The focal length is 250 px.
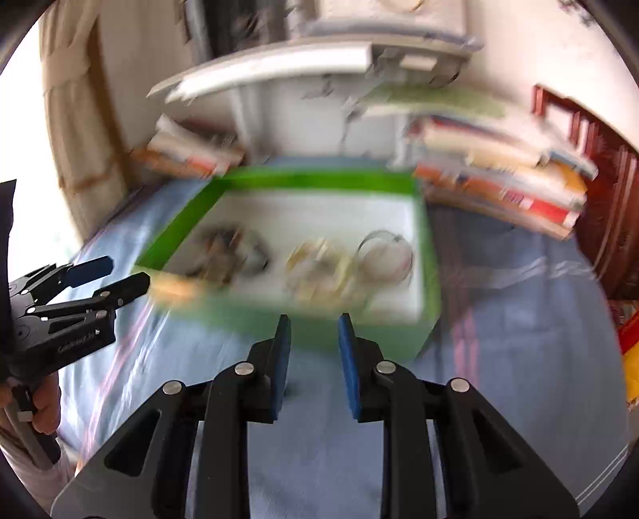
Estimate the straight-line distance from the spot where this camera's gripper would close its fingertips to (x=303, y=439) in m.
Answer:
0.107

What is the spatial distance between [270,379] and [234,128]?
0.653 m

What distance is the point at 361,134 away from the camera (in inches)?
20.15

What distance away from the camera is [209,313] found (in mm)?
201

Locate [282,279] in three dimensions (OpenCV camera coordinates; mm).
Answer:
(-37, 22, 272)

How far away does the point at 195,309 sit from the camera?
206 millimetres

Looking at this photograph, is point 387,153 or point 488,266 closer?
point 488,266

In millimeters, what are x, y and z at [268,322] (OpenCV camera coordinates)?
(-36, 49, 183)

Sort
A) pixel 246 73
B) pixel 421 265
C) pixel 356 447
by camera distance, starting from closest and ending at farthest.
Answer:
1. pixel 356 447
2. pixel 421 265
3. pixel 246 73

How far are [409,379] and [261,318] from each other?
0.439 feet

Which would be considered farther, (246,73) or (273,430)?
(246,73)

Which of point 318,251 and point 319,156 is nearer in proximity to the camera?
point 318,251

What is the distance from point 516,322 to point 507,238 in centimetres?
13.7

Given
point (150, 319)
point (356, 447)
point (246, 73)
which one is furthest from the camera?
point (150, 319)

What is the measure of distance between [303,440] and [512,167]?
38.7cm

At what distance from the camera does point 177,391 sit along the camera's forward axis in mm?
61

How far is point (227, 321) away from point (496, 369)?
253mm

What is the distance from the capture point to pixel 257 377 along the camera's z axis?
7.5cm

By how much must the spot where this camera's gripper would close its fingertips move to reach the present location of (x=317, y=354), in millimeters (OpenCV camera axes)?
(1, 48, 77)

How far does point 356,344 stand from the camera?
0.301 feet

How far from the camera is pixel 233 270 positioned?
28.8 centimetres

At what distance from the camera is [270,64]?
208mm

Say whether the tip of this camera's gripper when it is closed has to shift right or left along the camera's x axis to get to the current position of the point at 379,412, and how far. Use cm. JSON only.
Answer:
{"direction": "right", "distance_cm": 1.9}

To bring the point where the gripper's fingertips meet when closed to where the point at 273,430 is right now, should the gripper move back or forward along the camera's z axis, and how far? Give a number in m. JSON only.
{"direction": "forward", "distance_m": 0.031}

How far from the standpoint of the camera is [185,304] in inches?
8.04

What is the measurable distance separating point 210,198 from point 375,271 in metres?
0.246

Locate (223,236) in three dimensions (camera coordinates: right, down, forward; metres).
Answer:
(-0.133, -0.034, 0.339)
